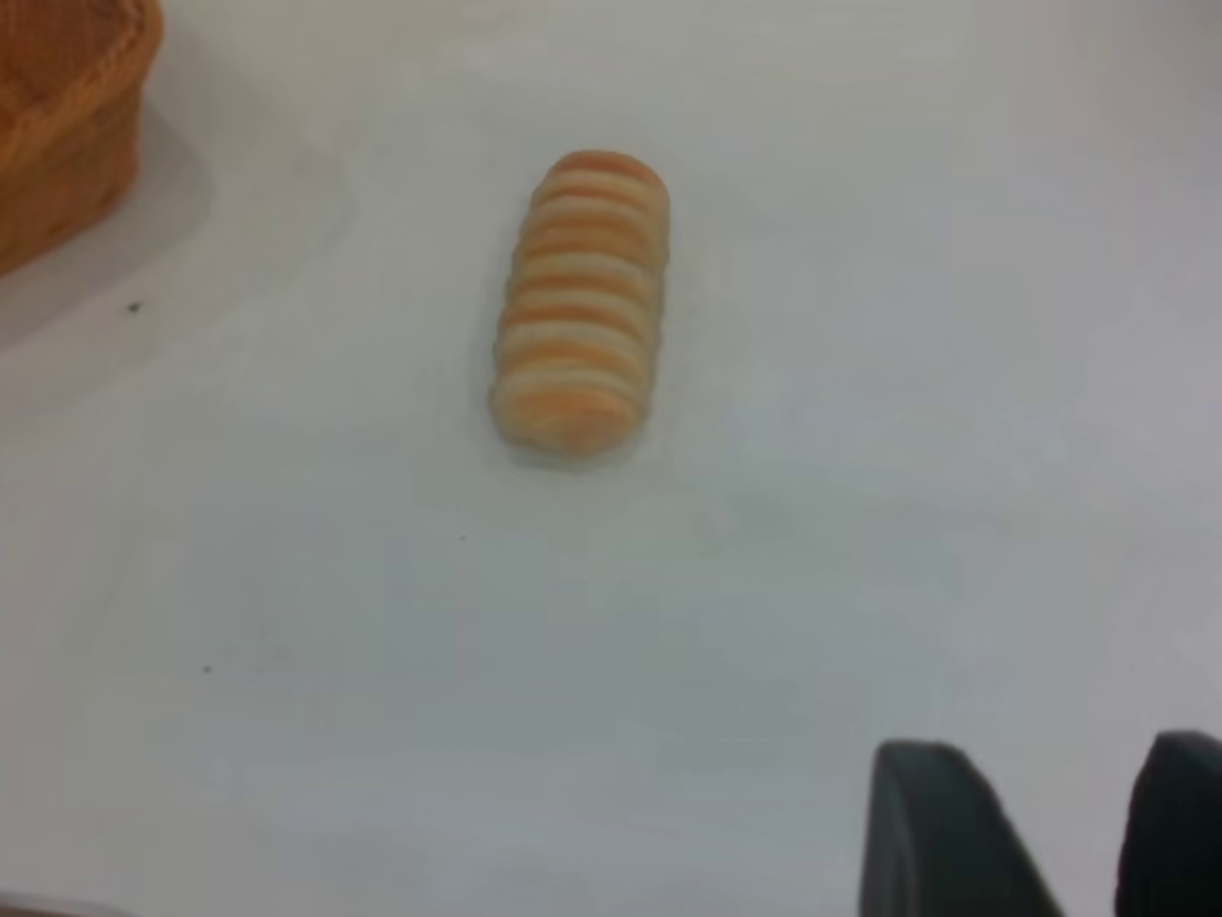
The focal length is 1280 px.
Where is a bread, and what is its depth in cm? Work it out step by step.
Position in the image: (578, 338)
Opposite edges: (509, 291), (659, 314)
Size in pixels = √((659 - 509)² + (314 - 291)²) = 152 px
Actual size ≈ 5.9 cm
Distance from the camera = focal length · actual size / size in pixels = 1280 · 5.9 / 152 = 49.7 cm
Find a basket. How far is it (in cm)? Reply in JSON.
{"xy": [7, 100], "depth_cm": 54.0}
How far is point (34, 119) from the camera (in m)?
0.448
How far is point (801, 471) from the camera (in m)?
0.497
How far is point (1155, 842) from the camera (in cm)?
12.2
